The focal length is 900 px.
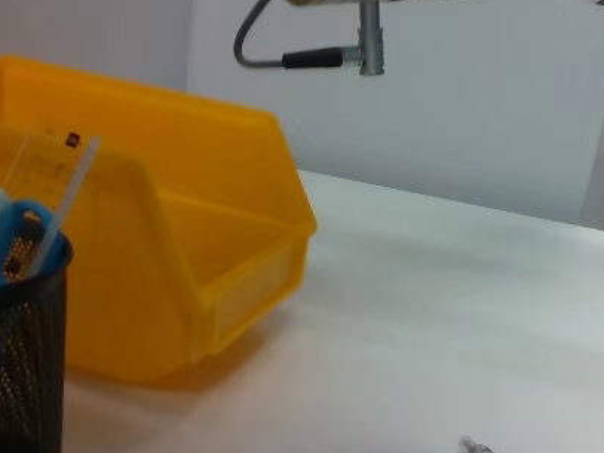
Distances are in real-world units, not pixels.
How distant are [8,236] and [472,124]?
0.571 metres

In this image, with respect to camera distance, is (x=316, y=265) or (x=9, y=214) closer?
(x=9, y=214)

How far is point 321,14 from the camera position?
2.786 feet

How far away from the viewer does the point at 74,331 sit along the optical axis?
17.62 inches

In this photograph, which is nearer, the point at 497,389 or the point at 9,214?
the point at 9,214

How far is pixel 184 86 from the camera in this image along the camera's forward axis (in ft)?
2.950

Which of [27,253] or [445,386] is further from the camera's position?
[445,386]

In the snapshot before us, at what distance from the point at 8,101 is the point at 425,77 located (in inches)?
15.82

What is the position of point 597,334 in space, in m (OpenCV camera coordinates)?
(0.192, 0.071, 0.580)

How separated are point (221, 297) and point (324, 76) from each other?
1.563ft

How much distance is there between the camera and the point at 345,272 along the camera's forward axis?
0.633 meters

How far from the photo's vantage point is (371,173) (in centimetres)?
88.0

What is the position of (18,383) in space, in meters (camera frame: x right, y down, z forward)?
(-0.097, 0.054, 0.317)

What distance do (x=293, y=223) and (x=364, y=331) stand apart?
80 millimetres

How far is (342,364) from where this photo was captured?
500 millimetres

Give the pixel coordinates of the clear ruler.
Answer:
(57, 168)

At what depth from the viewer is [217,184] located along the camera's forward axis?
535 mm

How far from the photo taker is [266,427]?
0.431 meters
